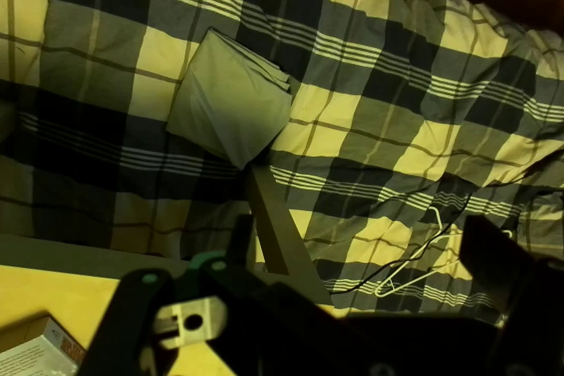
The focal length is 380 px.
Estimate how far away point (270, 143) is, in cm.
80.3
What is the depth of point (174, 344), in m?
0.114
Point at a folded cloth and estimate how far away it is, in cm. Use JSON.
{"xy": [235, 104], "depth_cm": 71.4}
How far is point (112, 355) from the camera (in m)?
0.081
